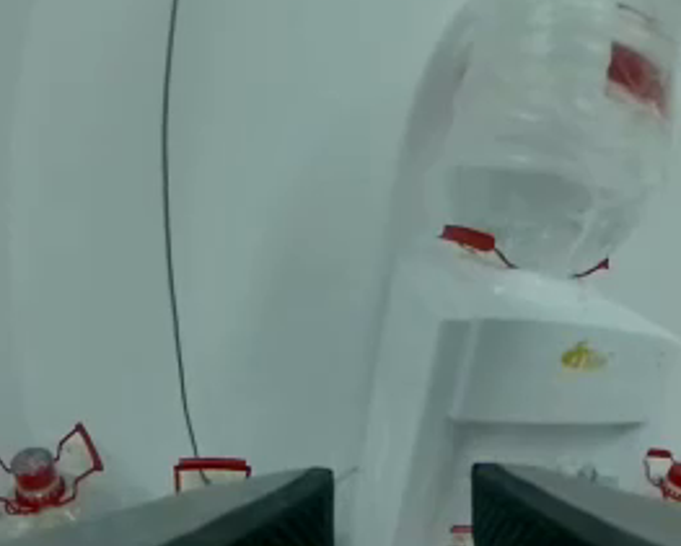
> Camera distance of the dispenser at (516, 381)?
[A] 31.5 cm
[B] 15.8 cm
[A] 31.5 cm
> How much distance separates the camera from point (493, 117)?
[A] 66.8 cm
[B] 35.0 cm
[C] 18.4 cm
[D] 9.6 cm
[B] 35.0 cm
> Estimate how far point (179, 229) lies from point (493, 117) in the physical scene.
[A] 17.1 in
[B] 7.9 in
[A] 17.1 in
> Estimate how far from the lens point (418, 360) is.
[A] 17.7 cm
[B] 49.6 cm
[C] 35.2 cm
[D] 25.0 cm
[C] 35.2 cm
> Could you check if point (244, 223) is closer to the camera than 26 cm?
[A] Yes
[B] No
[B] No
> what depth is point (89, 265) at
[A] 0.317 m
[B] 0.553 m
[B] 0.553 m
